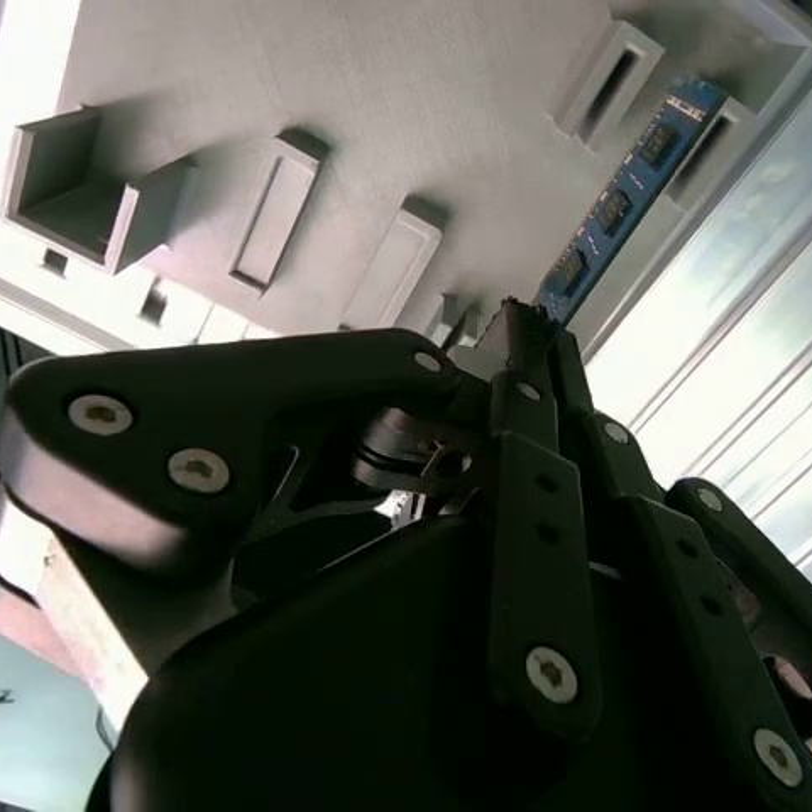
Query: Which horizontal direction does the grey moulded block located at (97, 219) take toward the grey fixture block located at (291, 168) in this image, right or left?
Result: right
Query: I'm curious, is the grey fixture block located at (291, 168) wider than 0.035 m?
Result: no
